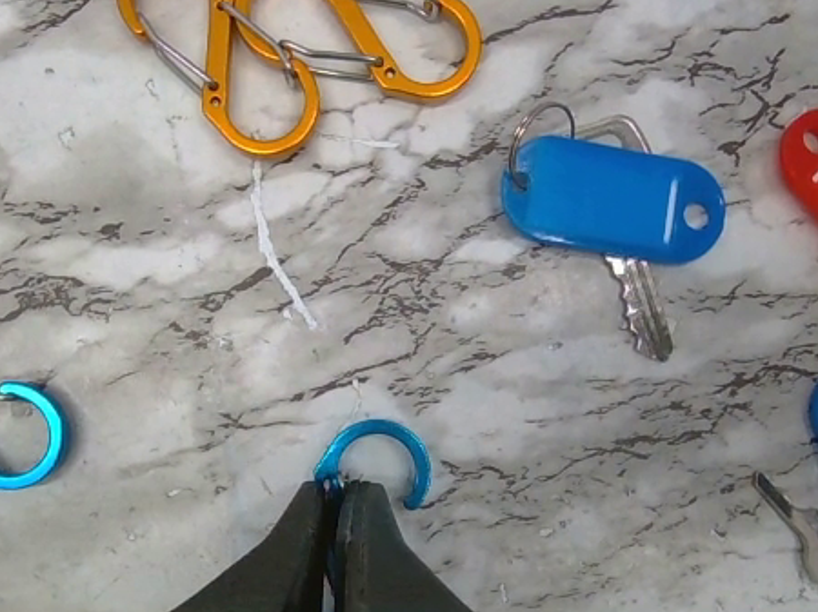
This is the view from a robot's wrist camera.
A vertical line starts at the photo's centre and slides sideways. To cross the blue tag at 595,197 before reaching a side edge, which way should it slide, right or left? right
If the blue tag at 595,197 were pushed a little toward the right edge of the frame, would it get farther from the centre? yes
